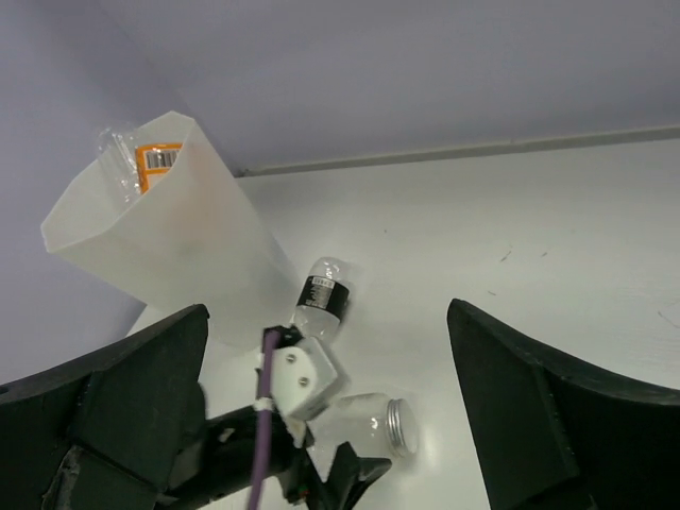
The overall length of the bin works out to 31.0 cm.
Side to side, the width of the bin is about 18.9 cm.
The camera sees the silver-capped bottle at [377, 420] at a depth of 45.6 cm.
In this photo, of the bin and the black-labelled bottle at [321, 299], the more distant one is the black-labelled bottle.
